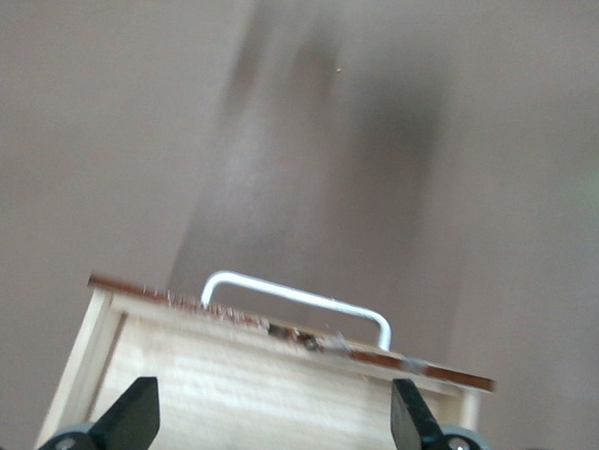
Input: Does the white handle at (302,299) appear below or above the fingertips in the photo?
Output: above
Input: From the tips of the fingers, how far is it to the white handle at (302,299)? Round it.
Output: approx. 13 inches
